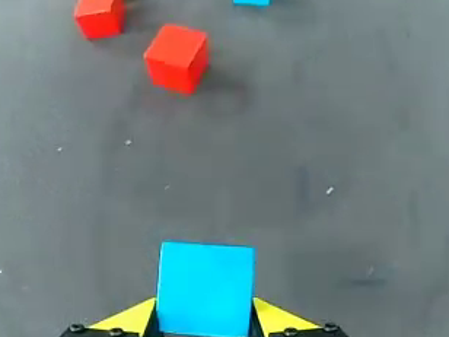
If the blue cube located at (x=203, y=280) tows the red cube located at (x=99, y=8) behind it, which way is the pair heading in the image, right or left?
Right

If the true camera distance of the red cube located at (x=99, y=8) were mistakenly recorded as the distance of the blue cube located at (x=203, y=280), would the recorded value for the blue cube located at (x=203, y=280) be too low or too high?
Too high

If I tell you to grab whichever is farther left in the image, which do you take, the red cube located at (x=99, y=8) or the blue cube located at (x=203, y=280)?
The red cube

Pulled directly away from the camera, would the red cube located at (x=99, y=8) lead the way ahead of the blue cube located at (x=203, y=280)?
Yes

